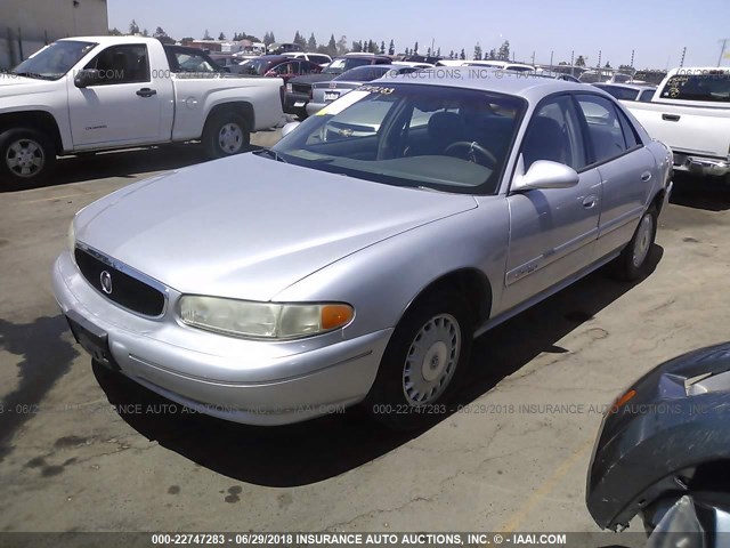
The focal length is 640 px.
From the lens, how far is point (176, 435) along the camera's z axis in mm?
3107

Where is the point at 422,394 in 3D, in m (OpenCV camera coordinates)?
(0.29, 0.60, 3.18)

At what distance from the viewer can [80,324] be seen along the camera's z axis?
2.92 m

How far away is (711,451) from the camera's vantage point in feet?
5.76

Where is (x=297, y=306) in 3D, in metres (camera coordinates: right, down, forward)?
(-0.26, 0.13, 2.50)

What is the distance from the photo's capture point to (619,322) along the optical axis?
4676 mm

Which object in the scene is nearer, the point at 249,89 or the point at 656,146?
the point at 656,146

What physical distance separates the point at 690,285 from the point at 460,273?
3324mm

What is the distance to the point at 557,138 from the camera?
4.01m

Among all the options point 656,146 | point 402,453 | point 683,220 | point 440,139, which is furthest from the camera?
point 683,220

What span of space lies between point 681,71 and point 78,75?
8.82 meters

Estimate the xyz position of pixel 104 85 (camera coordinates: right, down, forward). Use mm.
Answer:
(-3358, -2432, 8289)

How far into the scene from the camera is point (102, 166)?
9.43 metres

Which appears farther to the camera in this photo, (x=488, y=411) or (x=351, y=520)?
(x=488, y=411)

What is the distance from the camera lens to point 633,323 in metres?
4.67

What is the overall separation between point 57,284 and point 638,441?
2.73m

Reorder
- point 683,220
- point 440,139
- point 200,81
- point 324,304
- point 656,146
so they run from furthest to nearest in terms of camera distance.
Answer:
point 200,81 → point 683,220 → point 656,146 → point 440,139 → point 324,304

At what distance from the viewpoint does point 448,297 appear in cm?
311

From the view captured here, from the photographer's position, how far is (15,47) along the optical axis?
27469 millimetres

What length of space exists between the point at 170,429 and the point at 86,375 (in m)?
0.78

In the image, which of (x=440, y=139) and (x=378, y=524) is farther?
(x=440, y=139)

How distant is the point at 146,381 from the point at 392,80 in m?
2.67

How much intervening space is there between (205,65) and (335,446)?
820cm
